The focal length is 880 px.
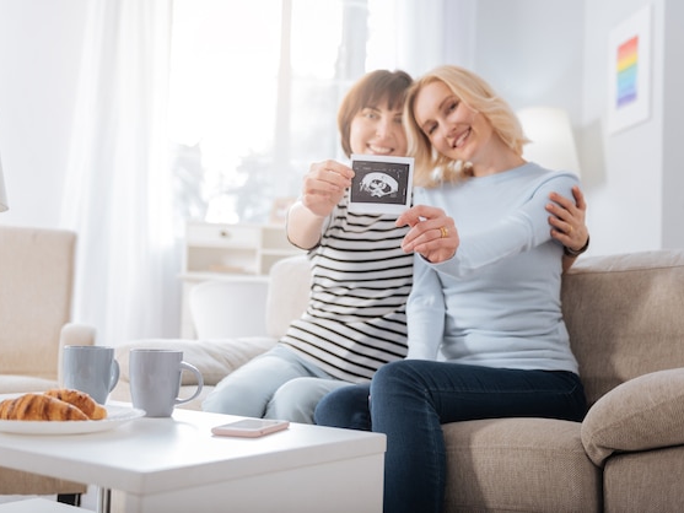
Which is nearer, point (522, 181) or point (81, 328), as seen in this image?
point (522, 181)

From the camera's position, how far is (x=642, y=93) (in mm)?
3765

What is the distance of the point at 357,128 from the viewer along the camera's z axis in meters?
2.03

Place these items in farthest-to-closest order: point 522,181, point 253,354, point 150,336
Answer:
point 150,336 → point 253,354 → point 522,181

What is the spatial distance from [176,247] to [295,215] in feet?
8.67

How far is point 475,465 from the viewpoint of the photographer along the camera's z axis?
1.41m

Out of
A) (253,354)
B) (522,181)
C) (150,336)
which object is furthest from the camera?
(150,336)

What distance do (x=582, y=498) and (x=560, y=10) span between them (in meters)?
3.73

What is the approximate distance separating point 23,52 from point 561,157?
267 cm

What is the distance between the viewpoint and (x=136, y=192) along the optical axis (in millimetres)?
4262

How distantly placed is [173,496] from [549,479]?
707mm

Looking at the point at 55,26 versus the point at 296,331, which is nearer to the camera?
the point at 296,331

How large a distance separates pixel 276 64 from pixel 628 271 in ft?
10.1

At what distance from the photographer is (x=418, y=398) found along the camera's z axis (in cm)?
143

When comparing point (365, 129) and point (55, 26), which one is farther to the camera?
point (55, 26)

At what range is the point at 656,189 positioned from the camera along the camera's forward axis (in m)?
3.67

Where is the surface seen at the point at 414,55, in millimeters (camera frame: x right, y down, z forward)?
(372, -1033, 4534)

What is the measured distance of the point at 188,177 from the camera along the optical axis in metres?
4.52

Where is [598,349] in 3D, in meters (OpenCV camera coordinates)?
(0.53, 0.19, 1.82)

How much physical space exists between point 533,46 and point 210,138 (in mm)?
1748

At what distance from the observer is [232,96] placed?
4.55 metres

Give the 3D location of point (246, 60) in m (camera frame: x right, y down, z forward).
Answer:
(-0.50, -1.02, 4.56)

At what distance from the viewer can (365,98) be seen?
203 centimetres
